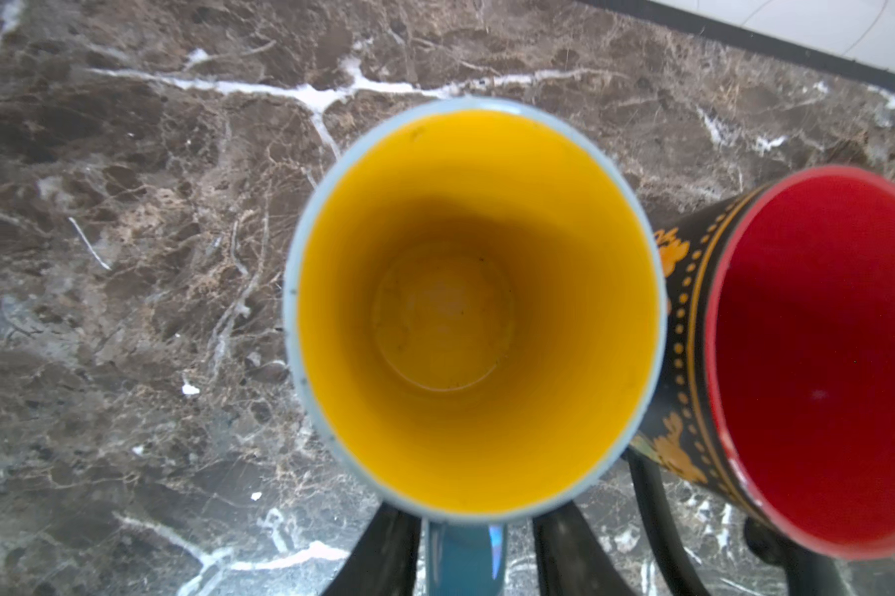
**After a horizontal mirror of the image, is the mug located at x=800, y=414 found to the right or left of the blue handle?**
Left.

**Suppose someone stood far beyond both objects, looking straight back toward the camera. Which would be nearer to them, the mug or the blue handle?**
The mug.

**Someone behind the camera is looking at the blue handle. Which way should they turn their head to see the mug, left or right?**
Right.

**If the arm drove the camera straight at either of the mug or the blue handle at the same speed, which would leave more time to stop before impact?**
The mug.

